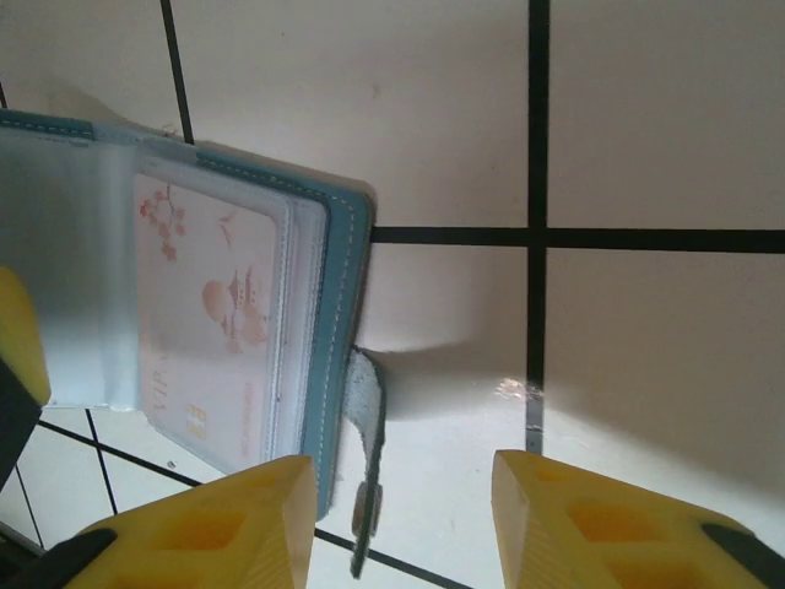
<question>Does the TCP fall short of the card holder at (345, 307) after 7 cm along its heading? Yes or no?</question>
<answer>no</answer>
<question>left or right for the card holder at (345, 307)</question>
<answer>left</answer>
